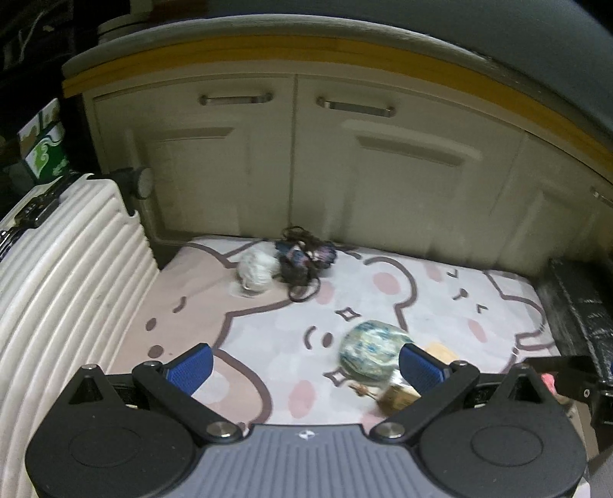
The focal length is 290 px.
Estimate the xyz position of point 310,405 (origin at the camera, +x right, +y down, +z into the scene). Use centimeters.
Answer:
(0.3, 14.5, 31.2)

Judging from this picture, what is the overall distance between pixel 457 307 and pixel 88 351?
0.56 metres

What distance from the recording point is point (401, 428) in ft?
0.20

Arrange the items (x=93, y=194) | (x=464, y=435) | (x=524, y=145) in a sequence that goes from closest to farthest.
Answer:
(x=464, y=435)
(x=93, y=194)
(x=524, y=145)

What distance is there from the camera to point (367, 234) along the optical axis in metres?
0.49

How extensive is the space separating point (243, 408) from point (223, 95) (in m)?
0.41

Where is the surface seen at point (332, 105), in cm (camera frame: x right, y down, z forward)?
(3.2, -23.0, 32.5)

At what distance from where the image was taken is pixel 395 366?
1.043ft

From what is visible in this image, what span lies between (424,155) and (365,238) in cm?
18.3

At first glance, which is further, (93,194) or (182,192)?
(182,192)

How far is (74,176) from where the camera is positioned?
0.31 m

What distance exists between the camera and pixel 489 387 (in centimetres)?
8.1

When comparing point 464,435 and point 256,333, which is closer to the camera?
point 464,435

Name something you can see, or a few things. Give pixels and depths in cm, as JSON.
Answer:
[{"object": "blue-green pouch", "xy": [370, 351], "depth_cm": 33.5}, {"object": "ribbed white suitcase", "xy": [65, 276], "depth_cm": 23.7}, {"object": "white yarn ball", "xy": [258, 270], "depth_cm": 40.9}]

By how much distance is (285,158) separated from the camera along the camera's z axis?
40.3cm

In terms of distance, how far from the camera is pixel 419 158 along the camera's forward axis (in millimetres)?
375

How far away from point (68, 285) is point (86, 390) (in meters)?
0.26

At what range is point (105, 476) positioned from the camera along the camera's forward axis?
3.6 cm
